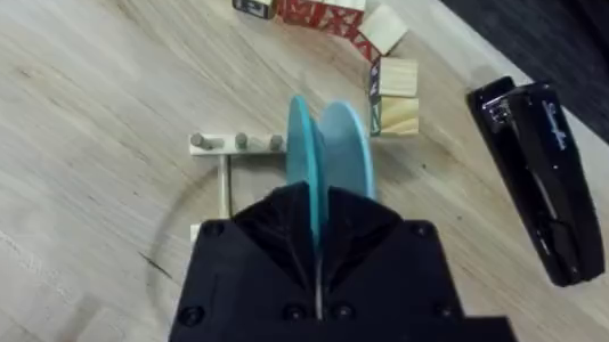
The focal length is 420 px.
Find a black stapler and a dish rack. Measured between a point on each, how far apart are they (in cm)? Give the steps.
Black stapler: pixel (543, 179), depth: about 32.4 cm
Dish rack: pixel (240, 145), depth: about 30.0 cm
Gap in the image plane: about 23.3 cm
Depth gap = 32.4 - 30.0 = 2.4 cm
Straight-line distance = sqrt(gap in the image plane^2 + depth gap^2) = sqrt(23.3^2 + 2.4^2) = 23.4 cm
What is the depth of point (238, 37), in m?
0.333
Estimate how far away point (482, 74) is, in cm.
36.1
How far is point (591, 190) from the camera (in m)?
0.371
